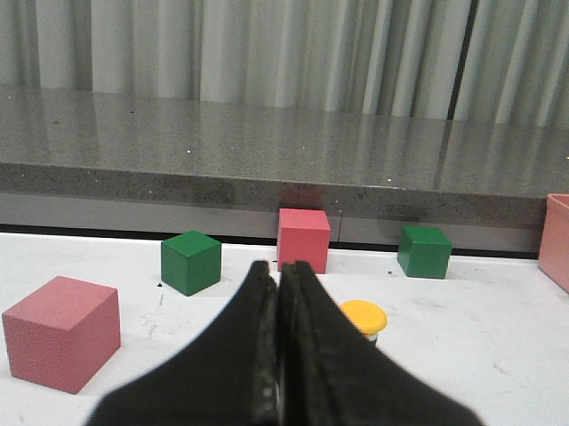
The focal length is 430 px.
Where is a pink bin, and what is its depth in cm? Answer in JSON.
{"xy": [554, 250], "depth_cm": 55.7}
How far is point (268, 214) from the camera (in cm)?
59.0
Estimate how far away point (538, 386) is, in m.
0.382
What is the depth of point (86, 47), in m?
1.126
